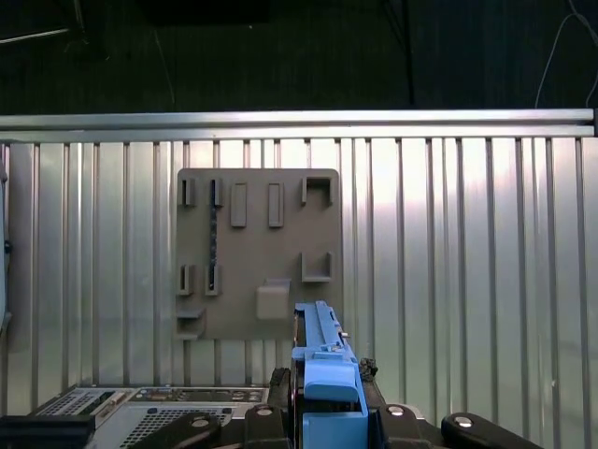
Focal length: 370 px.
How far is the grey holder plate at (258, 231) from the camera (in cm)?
46.9
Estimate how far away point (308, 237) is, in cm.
46.9
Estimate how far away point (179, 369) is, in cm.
47.3
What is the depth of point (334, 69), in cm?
131.4
